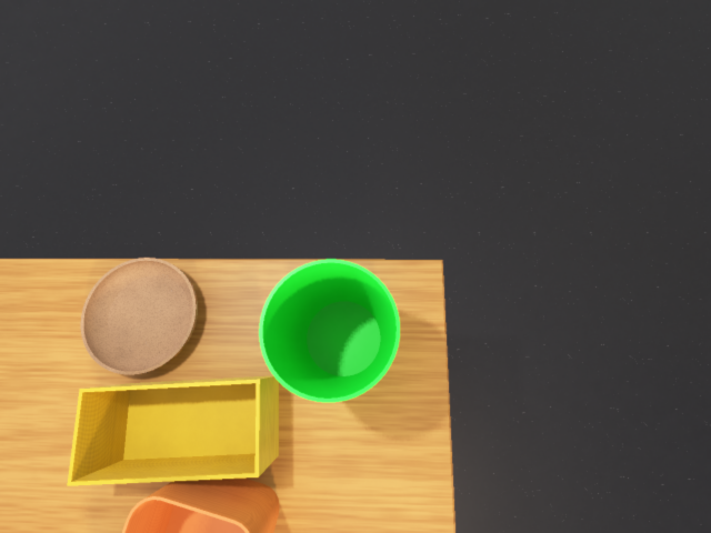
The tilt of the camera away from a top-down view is 14°.
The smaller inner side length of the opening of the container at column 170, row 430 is 67 mm.
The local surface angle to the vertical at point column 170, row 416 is 90°.
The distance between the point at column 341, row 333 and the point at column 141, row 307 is 213 mm.
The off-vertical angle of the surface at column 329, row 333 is 90°.
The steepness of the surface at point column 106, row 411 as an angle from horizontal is 90°.
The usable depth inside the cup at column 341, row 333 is 132 mm.
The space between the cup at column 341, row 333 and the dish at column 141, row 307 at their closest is 107 mm.
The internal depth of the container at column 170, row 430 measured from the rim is 62 mm.
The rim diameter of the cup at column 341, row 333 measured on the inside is 87 mm.
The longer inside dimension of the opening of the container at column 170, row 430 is 146 mm.
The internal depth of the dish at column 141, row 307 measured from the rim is 17 mm.
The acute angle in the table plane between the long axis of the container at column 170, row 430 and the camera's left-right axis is 3°.
